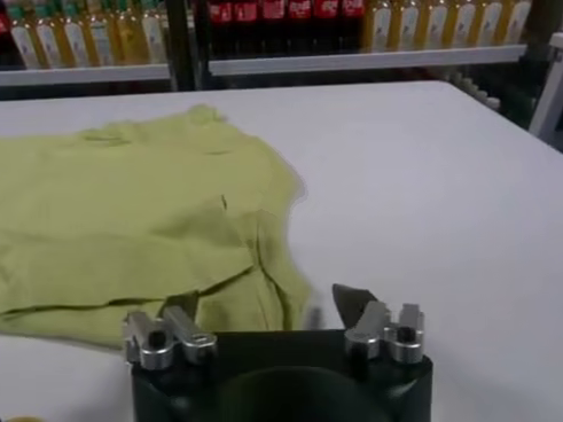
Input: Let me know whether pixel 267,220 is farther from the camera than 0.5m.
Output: no
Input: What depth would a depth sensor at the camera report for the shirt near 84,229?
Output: 0.314m
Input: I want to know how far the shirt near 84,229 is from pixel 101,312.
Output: 0.103m
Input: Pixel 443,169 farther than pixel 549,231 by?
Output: 0.085m
